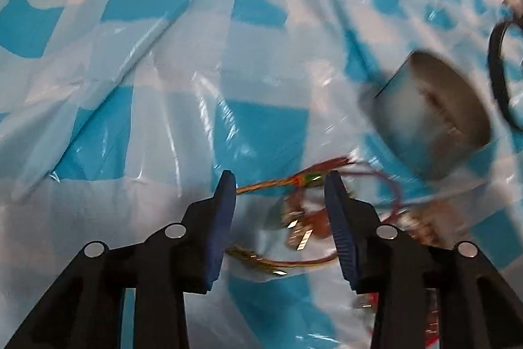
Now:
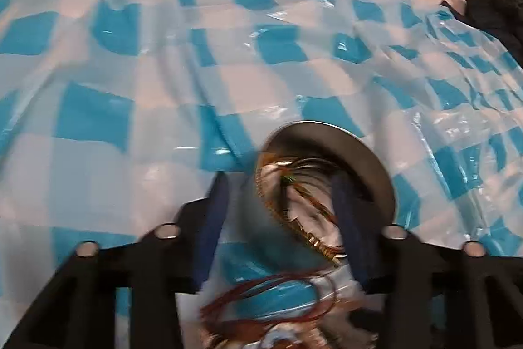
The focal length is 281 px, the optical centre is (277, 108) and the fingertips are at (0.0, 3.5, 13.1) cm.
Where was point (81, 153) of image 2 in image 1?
[256, 37]
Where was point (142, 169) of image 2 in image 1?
[300, 63]
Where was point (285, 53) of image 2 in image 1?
[392, 8]
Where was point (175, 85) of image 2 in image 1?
[320, 8]
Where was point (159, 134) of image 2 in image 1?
[309, 42]
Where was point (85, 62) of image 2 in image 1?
out of view
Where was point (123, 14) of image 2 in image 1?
out of view
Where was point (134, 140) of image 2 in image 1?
[290, 41]
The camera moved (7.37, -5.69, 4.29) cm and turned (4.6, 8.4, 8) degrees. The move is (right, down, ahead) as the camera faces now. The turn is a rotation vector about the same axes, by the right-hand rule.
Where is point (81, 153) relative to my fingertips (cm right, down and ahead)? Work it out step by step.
Same point in image 1: (256, 37)
Lens distortion: too large to triangulate
Depth ≈ 13.7 cm
Right of the camera ≈ -11.7 cm
Down from the camera ≈ 2.7 cm
Offset = (right, down, depth) - fingertips = (-11.7, 2.7, 13.7) - (0.0, 3.5, 13.1) = (-11.7, -0.8, 0.6) cm
Between the fingers? no
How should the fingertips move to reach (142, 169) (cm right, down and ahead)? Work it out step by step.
Same point in image 1: (300, 63)
Lens distortion: too large to triangulate
Depth ≈ 16.2 cm
Right of the camera ≈ -8.6 cm
Down from the camera ≈ 3.9 cm
Offset = (right, down, depth) - fingertips = (-8.6, 3.9, 16.2) - (0.0, 3.5, 13.1) = (-8.6, 0.4, 3.1) cm
Between the fingers? no
